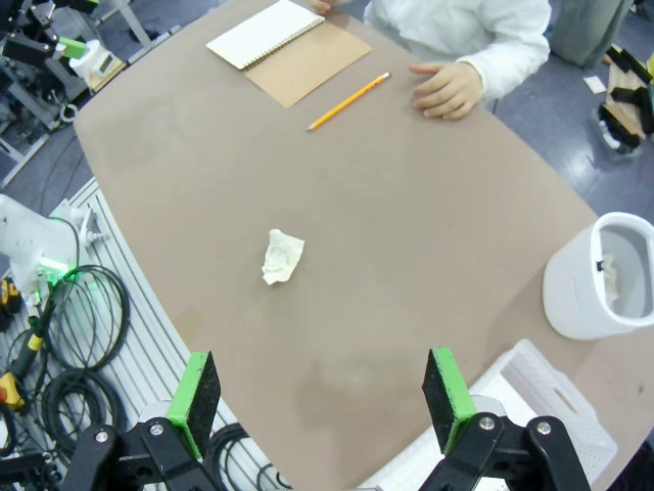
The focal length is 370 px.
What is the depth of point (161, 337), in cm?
64.1
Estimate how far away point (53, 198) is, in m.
1.72
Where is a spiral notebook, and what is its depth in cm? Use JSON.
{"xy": [248, 43], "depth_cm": 64.8}
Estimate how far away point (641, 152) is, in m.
1.43
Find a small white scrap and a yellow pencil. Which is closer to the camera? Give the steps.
Small white scrap: at (284, 248), depth ≈ 49.6 cm
Yellow pencil: at (378, 81), depth ≈ 57.9 cm
Depths: 49.6 < 57.9
Closer to the camera: small white scrap
